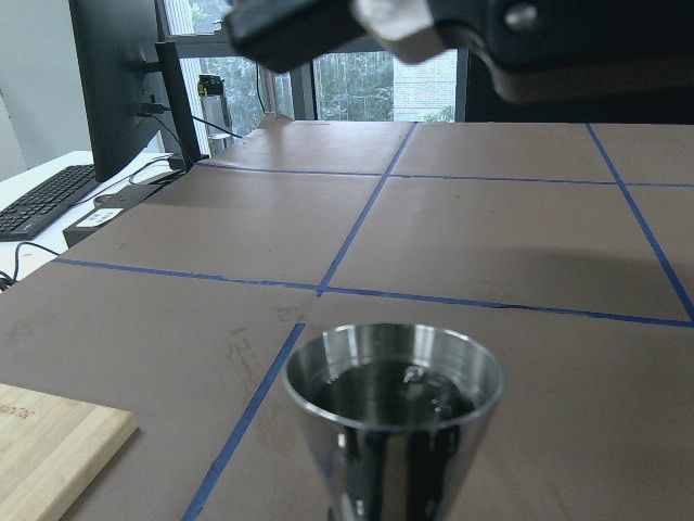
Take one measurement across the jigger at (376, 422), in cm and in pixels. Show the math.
True span ≈ 5.5 cm
Endpoints: (299, 422), (488, 422)
Span in pixels = 488 − 299 = 189 px
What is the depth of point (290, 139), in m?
1.196
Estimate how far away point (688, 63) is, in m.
0.080
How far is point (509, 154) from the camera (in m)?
1.007
